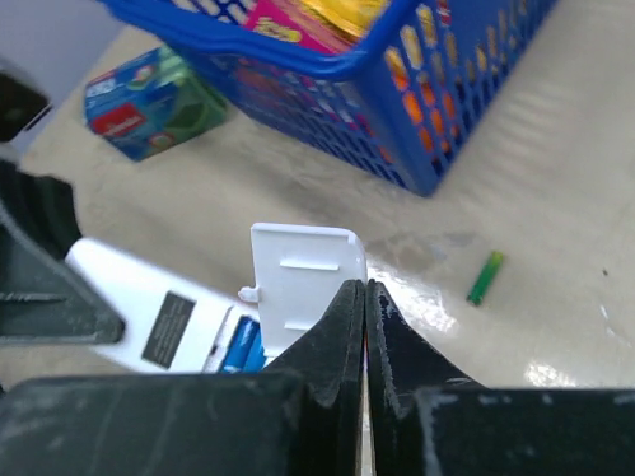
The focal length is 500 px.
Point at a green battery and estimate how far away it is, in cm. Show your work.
Location: (491, 267)
Edges: (472, 303), (500, 252)
Span in the image = sqrt((500 - 472)**2 + (303 - 252)**2) = 58 px
Physical span ~ 4.4 cm
Distance from the camera = focal length * physical span / span in the image = 500 * 4.4 / 58 = 37.9 cm
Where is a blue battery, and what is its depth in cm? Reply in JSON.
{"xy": [239, 348], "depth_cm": 25.1}
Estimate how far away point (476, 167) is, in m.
0.42
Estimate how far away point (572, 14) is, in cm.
44.9
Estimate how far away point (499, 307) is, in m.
0.36
